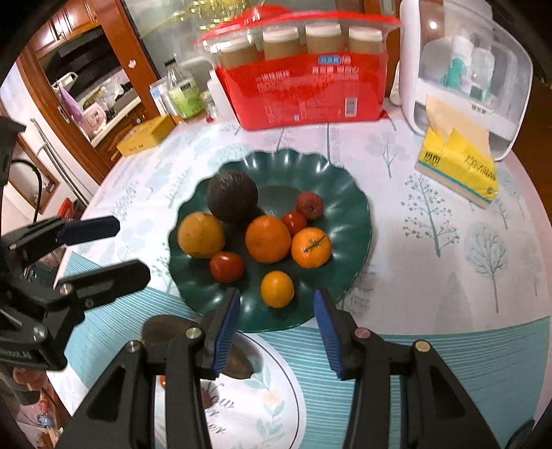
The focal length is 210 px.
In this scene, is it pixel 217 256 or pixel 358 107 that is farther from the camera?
pixel 358 107

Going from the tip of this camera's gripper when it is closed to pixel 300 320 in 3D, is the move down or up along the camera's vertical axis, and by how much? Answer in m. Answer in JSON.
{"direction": "down", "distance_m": 0.034}

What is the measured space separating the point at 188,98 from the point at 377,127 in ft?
1.451

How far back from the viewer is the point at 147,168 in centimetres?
41.1

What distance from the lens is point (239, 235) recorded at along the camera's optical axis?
9.84 inches

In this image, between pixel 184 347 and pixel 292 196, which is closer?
pixel 184 347

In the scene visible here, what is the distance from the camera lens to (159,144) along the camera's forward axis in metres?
0.464

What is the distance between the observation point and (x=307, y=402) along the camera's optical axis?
15.1 cm

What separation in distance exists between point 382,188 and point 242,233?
0.624ft

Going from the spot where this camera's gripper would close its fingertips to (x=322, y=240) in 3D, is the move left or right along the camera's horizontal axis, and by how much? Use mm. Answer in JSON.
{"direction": "right", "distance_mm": 41}

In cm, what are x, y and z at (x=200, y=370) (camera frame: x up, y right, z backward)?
(-4.9, -2.8, -6.3)

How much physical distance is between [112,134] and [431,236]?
164.8 cm

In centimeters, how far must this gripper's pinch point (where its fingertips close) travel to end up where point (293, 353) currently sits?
9.0

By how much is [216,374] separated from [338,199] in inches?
8.65

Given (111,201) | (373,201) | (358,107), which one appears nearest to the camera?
(373,201)

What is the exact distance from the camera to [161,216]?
0.309 m

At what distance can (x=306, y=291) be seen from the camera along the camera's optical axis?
0.198 metres

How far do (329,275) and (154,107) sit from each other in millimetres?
742

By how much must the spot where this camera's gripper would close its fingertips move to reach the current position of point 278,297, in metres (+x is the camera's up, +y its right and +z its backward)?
(-0.016, 0.000, -0.050)

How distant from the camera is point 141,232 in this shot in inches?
11.93

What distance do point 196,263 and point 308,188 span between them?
0.550ft

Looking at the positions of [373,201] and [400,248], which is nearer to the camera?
[400,248]

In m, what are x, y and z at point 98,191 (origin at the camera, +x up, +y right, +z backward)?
(0.135, -0.529, -0.446)

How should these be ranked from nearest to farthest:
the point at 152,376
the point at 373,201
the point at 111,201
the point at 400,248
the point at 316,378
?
the point at 152,376 → the point at 316,378 → the point at 400,248 → the point at 373,201 → the point at 111,201

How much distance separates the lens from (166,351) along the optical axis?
0.068 meters

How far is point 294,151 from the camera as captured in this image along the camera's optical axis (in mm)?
278

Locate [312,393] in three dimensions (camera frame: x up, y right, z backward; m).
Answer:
(-0.145, 0.033, -0.154)
